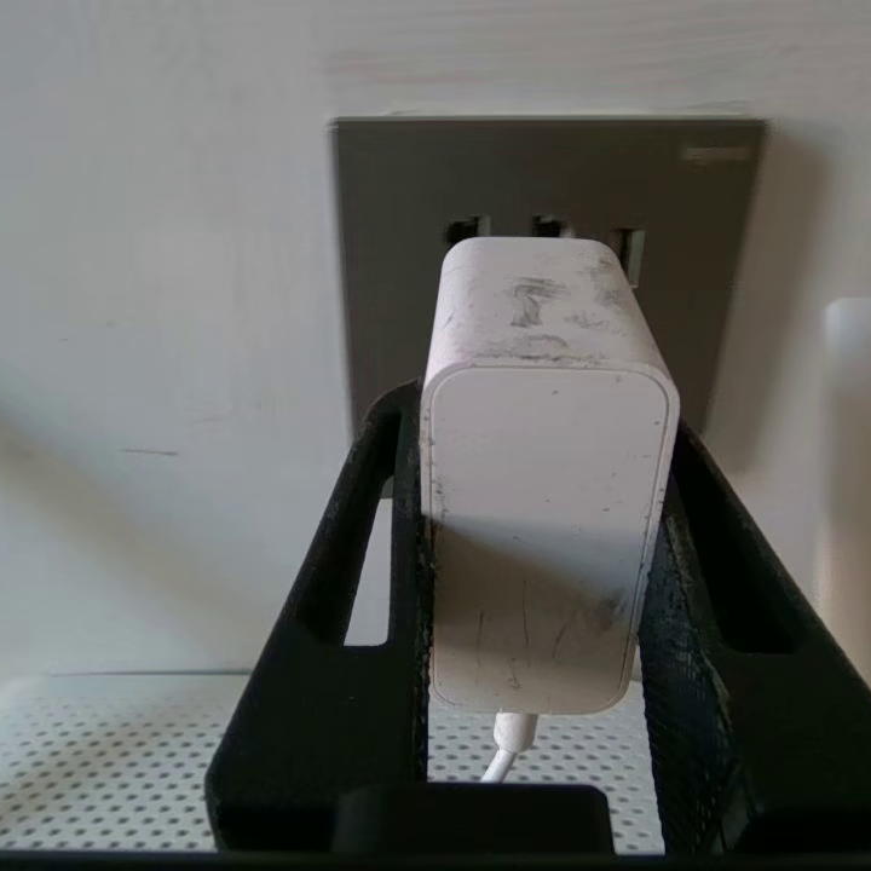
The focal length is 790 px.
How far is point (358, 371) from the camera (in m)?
0.176
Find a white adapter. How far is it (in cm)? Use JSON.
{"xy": [548, 421], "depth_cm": 9.1}
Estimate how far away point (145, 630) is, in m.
0.224
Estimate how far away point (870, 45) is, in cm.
15.5
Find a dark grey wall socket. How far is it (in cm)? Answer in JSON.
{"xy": [634, 183], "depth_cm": 15.8}
